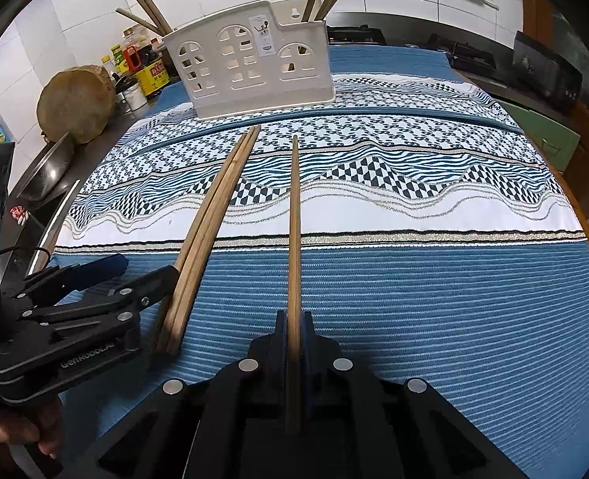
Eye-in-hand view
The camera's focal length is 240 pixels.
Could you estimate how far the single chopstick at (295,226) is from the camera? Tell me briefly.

I'd say 15.8 cm.

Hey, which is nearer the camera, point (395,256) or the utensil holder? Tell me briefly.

Point (395,256) is nearer.

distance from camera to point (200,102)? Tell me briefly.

Roughly 27.4 cm from the viewpoint.

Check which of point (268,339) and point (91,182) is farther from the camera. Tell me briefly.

Point (91,182), it's more distant.

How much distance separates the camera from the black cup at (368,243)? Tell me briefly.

No black cup in view, so I can't say.

